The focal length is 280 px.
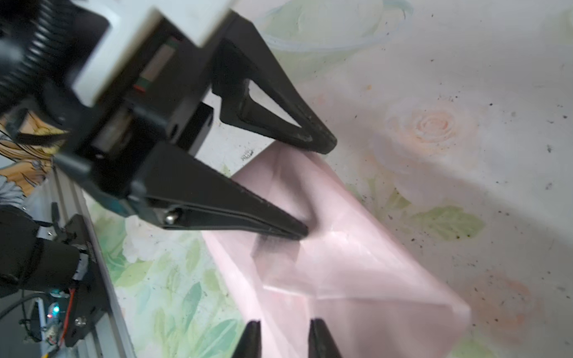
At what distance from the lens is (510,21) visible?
288mm

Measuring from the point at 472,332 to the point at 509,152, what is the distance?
140mm

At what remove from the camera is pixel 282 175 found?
0.542 ft

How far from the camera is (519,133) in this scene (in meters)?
0.241

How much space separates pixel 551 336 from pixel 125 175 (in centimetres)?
26.8

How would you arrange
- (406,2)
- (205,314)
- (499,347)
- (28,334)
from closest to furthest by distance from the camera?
(499,347) < (205,314) < (406,2) < (28,334)

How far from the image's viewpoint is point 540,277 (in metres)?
0.197

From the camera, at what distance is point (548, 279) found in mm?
196

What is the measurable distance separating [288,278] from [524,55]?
0.997 ft

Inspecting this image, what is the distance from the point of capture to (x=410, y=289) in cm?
11.1

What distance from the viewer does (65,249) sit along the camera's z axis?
1.247 feet

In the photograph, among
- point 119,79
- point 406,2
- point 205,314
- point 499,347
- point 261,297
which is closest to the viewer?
point 119,79

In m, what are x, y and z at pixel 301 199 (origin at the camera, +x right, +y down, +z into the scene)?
(0.008, 0.011, 0.152)

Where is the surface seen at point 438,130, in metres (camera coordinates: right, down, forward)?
(0.148, -0.044, 0.272)

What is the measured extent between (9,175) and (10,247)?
36.9cm

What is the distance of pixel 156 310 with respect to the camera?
328 mm

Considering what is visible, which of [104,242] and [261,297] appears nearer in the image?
[261,297]

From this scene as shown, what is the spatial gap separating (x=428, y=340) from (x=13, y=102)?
0.174m

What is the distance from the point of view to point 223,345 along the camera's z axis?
27.6 cm

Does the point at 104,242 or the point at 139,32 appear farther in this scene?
the point at 104,242

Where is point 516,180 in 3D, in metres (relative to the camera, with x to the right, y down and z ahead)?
(0.186, 0.001, 0.228)

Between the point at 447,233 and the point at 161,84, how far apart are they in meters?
0.233

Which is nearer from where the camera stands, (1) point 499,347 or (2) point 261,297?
(2) point 261,297
